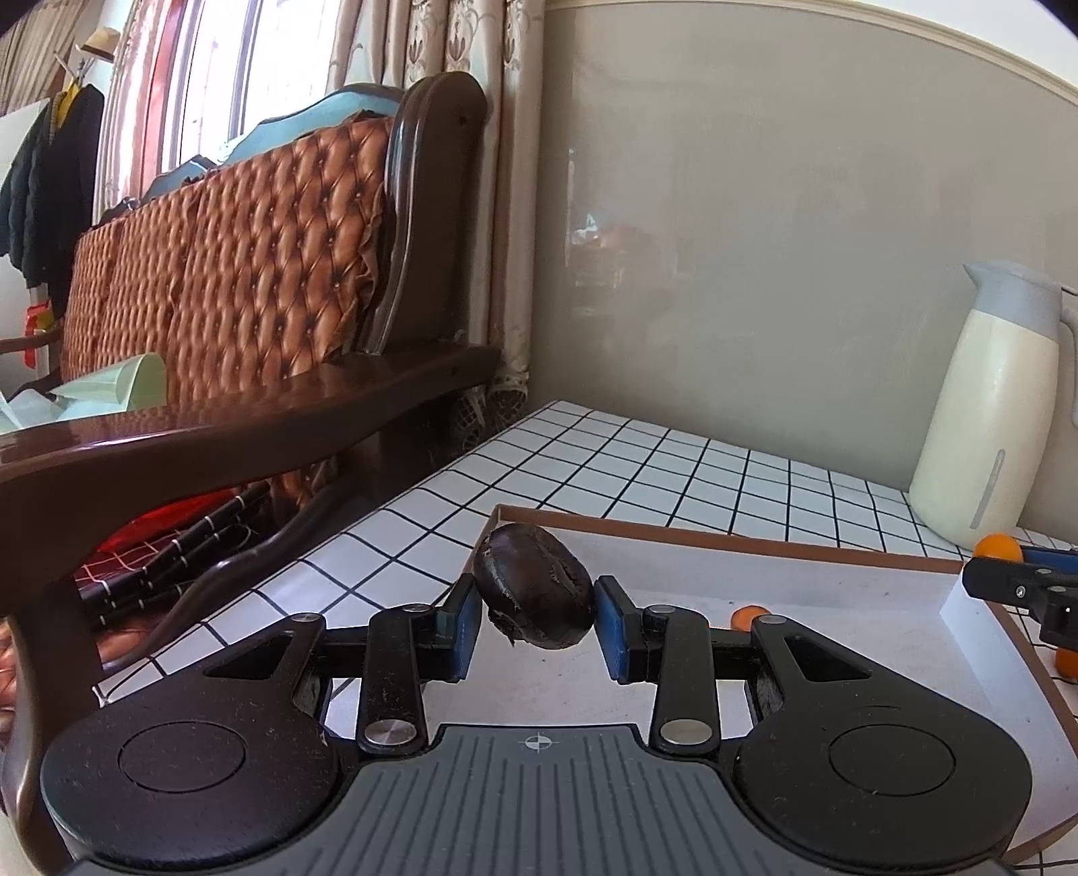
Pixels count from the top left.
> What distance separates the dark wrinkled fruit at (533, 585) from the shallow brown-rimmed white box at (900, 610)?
291 millimeters.
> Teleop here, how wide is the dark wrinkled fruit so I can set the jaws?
39 millimeters.
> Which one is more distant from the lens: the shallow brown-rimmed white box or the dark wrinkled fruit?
The shallow brown-rimmed white box.
